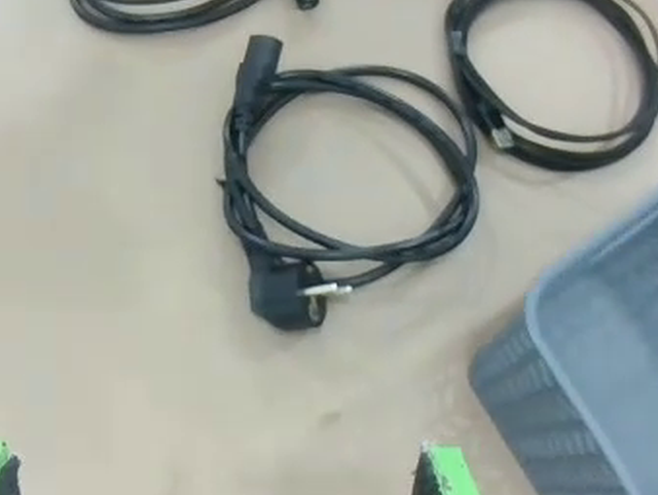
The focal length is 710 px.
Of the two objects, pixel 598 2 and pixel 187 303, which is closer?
pixel 187 303

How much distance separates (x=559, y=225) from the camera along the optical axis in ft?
1.42

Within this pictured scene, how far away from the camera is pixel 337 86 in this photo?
1.448 ft

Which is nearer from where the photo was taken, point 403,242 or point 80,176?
point 403,242

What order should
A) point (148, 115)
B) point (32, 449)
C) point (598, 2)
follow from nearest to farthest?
point (32, 449) < point (148, 115) < point (598, 2)

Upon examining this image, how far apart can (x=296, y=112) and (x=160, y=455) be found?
8.84 inches

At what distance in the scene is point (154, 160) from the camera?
0.42 meters

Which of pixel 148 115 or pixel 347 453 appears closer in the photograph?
pixel 347 453

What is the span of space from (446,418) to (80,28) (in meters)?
0.35

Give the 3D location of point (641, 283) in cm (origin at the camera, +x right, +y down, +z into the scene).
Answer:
(19.9, 2.2, 41.9)

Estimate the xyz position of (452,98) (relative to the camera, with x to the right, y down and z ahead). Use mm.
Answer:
(82, -97, 453)

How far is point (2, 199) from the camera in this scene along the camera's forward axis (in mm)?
407

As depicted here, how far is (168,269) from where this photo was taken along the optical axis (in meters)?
0.40

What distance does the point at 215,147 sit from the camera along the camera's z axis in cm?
43.0

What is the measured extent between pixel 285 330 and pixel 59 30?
26.2 cm

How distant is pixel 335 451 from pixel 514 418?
0.323 ft

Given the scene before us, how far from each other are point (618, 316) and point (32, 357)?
351 millimetres

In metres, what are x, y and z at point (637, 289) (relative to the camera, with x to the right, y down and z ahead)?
(0.195, 0.025, 0.418)

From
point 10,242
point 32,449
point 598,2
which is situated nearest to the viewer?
point 32,449

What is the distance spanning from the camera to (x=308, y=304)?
0.37m

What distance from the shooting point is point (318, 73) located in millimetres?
441

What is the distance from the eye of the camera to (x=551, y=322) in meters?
0.41

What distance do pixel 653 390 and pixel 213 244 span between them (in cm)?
28.2
